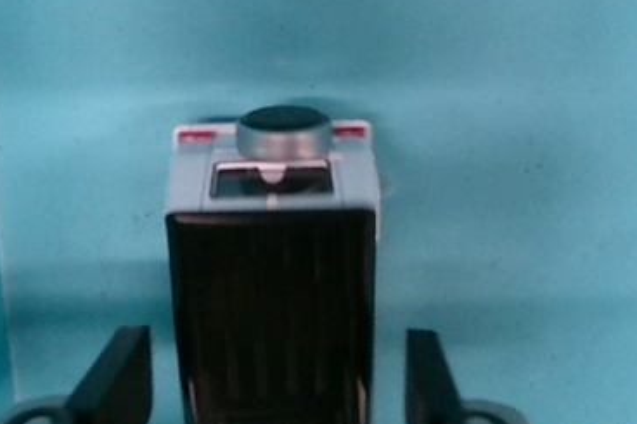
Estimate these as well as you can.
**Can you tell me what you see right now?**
I see a white toy vehicle with a dark top, red tail lights and a spare wheel on its back, sitting on a turquoise surface between my two black gripper fingers.

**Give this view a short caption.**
Toy vehicle on a turquoise surface

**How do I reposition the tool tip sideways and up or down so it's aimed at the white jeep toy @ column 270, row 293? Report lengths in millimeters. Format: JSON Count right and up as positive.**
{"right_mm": -1, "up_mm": 24}

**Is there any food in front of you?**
No, there's no food.

